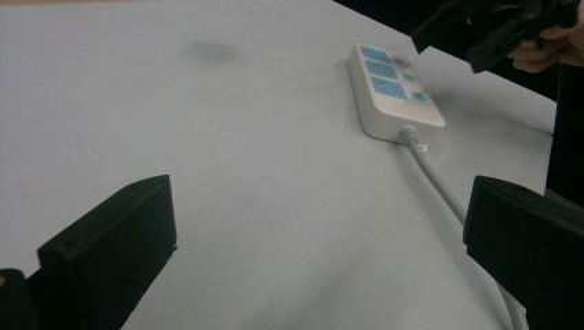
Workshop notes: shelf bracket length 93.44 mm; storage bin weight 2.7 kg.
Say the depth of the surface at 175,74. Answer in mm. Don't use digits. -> Two hundred eighty millimetres.
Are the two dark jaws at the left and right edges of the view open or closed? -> Open
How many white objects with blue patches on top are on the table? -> There is one.
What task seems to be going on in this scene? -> Handling a power strip with grippers
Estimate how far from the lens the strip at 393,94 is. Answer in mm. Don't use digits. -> Two hundred ninety-one millimetres.
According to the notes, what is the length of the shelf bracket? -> The shelf bracket is 93.44 mm long.
